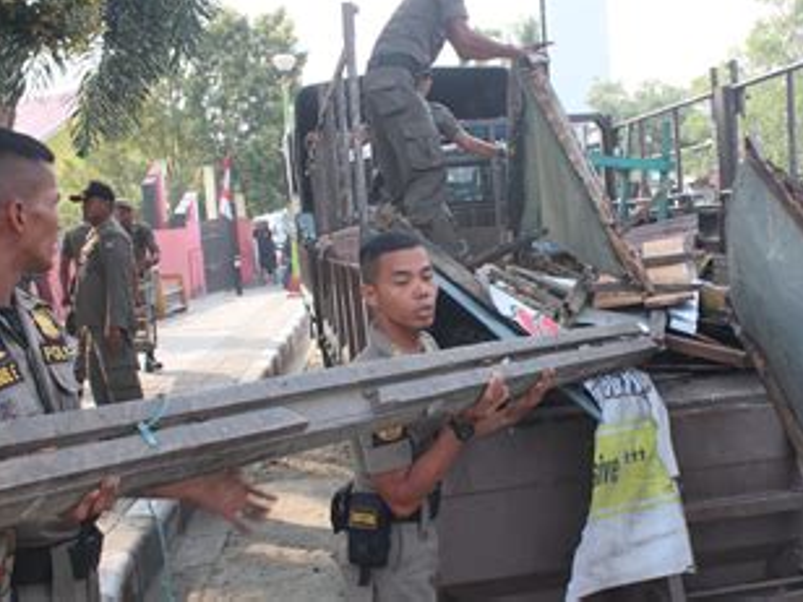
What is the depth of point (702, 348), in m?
3.38
